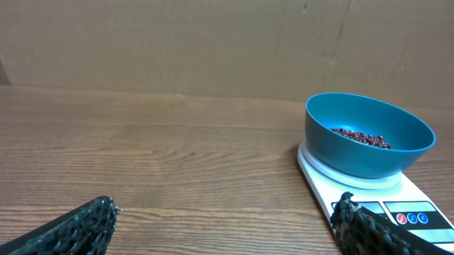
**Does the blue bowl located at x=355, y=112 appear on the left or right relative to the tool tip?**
right

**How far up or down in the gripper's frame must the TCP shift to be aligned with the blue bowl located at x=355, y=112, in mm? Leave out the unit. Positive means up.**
-82

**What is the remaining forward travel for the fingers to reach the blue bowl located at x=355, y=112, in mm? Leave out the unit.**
305

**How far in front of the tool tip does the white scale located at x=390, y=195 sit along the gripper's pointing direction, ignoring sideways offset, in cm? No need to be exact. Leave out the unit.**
17

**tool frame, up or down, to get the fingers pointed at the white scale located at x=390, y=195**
down

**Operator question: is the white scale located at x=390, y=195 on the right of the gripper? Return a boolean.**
true

